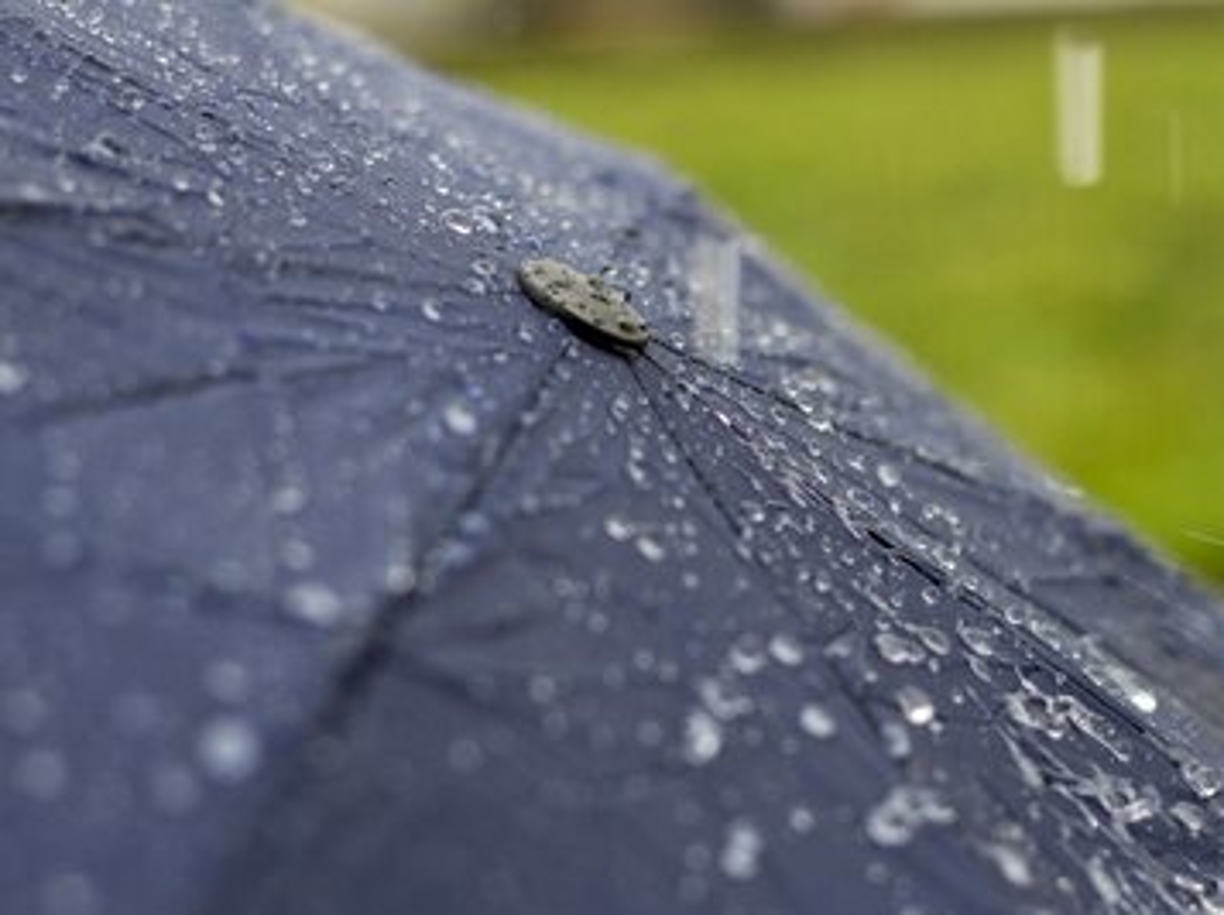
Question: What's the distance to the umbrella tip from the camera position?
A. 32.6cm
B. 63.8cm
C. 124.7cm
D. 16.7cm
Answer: B.

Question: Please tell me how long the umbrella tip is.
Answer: 2.4cm

